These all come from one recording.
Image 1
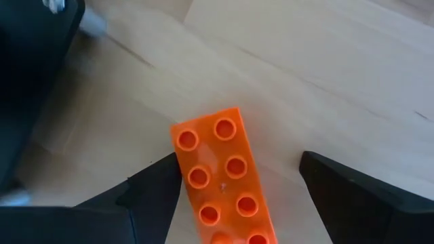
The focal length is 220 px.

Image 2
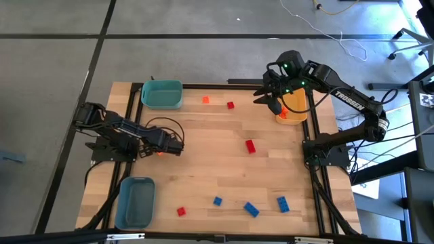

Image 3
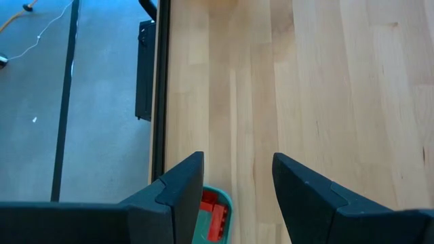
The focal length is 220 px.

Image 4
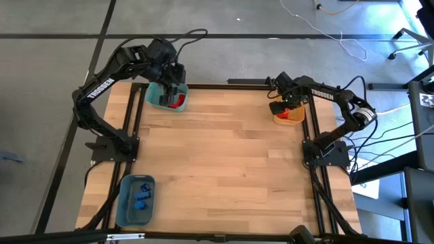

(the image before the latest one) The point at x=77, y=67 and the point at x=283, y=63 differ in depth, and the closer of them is the point at x=283, y=63.
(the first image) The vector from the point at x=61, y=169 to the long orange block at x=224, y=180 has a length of 9.8 cm.
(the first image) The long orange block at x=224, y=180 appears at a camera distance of 8.8 cm.
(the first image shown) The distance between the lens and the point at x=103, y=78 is 11.5 cm.
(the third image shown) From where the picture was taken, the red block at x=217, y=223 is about 40.1 cm away.
